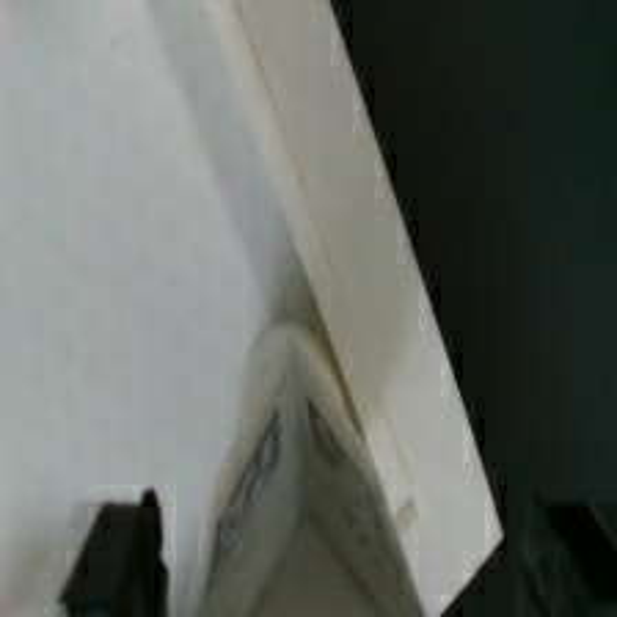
the spot at pixel (461, 458) camera depth: 12.6 cm
the leg seen at (290, 483) distance to camera: 6.8 cm
dist the tray seen at (111, 221) to the leg seen at (290, 483): 9.3 cm
